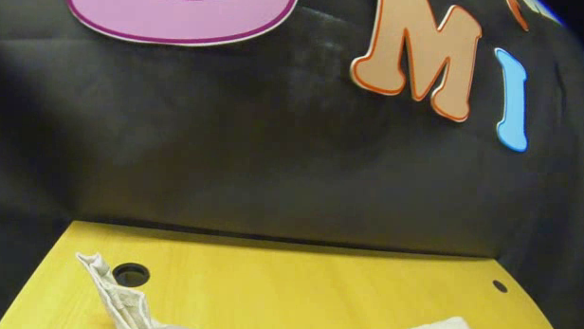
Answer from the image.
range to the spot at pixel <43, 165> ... 322 mm
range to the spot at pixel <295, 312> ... 362 mm
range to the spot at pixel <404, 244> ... 604 mm
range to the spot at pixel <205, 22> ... 315 mm
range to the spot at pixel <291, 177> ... 455 mm
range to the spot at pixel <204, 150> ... 395 mm
